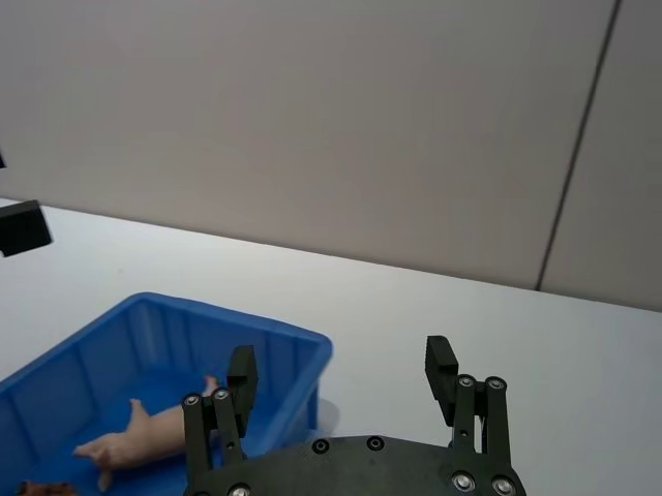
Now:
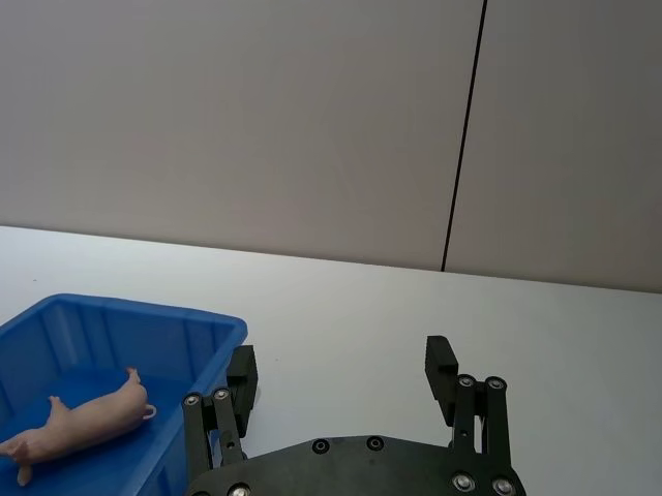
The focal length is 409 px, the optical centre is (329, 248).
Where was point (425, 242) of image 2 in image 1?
[522, 257]
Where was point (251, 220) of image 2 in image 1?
[331, 222]
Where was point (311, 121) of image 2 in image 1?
[403, 119]
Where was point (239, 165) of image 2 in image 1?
[322, 165]
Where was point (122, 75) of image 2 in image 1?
[212, 71]
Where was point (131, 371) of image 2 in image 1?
[209, 379]
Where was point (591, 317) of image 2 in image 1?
out of view
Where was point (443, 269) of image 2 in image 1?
[538, 288]
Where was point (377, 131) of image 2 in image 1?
[476, 132]
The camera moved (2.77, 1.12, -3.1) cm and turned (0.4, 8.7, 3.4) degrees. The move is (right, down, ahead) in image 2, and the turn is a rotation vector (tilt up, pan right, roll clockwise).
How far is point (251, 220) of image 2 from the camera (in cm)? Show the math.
Match in image 1: (331, 222)
Lens distortion: small
With the camera's turn undone = (331, 222) rotated by (-0.4, -8.7, -3.4) degrees = (267, 226)
Shift in x = 267 - 251 = 16 px
Pixels from centre = 267 - 329 = -62 px
Depth = (focal length * move right - pixels from centre * move ahead) / shift = (409 * 2.77 - (-62) * (-3.1)) / 16 = (1132.93 - 192.2) / 16 = 940.73 / 16 = 58.8 cm
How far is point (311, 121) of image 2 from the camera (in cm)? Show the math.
Match in image 1: (403, 119)
Lens distortion: small
With the camera's turn undone = (403, 119) rotated by (-0.4, -8.7, -3.4) degrees = (333, 122)
Shift in x = 333 - 311 = 22 px
Pixels from centre = 333 - 329 = 4 px
Depth = (focal length * move right - pixels from centre * move ahead) / shift = (409 * 2.77 - 4 * (-3.1)) / 22 = (1132.93 - (-12.4)) / 22 = 1145.33 / 22 = 52.1 cm
